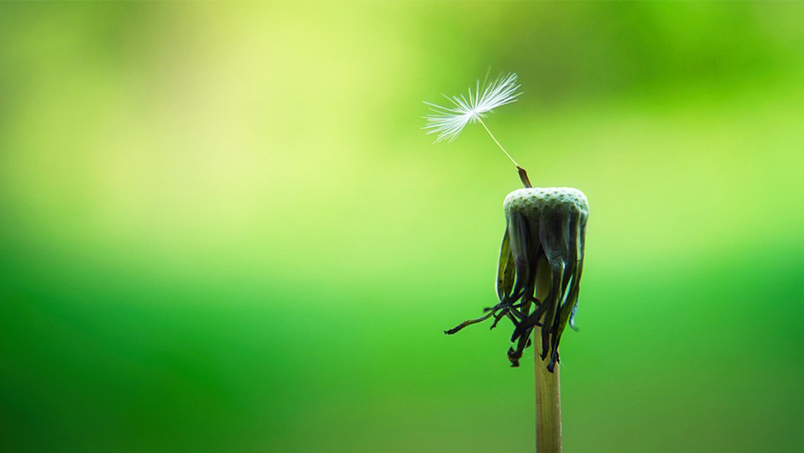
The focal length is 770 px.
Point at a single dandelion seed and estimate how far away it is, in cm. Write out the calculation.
Pixel: (474, 112)
Endpoints: (422, 128), (521, 93)
Apparent size = sqrt((521 - 422)**2 + (128 - 93)**2) = 105 px
Real size ~ 1.1 cm
Depth = focal length * real size / apparent size = 770 * 1.1 / 105 = 8.1 cm
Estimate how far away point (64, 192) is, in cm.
8.7
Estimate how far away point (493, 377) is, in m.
0.083
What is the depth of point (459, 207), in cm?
8.6
